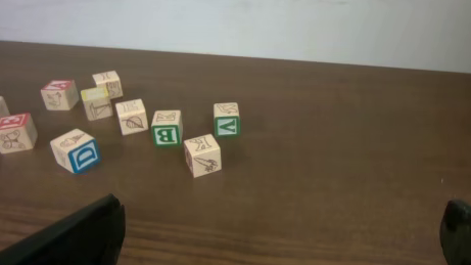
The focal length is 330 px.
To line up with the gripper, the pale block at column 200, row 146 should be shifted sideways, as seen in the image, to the right.
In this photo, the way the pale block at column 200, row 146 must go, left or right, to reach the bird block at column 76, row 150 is left.
